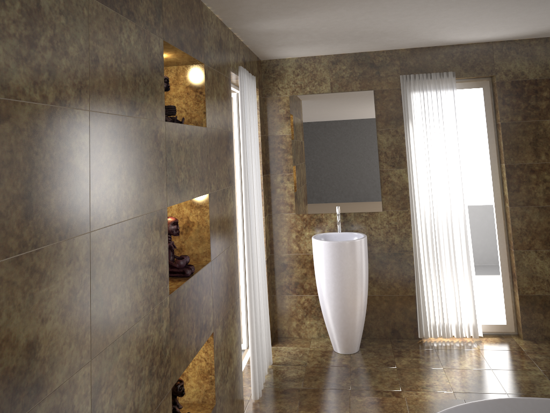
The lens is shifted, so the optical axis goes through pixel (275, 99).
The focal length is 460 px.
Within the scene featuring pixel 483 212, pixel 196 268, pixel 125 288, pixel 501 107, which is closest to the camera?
pixel 125 288

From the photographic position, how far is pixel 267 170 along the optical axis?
428cm

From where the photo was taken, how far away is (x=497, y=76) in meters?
4.05

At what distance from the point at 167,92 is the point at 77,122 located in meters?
1.28

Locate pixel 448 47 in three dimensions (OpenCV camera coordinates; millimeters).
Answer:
(1544, -468, 4138)

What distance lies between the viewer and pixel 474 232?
6338 mm

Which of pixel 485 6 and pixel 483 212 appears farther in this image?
pixel 483 212

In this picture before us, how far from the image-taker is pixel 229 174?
9.75 ft

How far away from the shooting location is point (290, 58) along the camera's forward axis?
4352 millimetres

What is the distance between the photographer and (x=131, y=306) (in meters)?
1.58

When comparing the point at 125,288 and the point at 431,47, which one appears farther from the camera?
the point at 431,47

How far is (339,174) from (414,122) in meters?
0.81

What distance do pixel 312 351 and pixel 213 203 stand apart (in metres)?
2.02

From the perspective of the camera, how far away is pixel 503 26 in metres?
3.57

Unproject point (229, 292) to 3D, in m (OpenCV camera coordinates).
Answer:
(-0.27, 1.16, 2.79)

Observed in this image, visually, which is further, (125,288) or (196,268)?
(196,268)

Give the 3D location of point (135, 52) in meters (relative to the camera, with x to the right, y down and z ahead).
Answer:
(-0.52, -0.18, 1.74)

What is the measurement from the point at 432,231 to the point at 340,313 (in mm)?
1041

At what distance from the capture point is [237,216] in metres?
4.04

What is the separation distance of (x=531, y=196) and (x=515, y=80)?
3.23ft

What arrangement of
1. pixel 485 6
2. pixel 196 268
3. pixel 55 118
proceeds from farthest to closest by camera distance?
pixel 485 6 > pixel 196 268 > pixel 55 118

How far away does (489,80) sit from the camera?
4.17m

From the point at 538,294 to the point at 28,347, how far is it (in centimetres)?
401
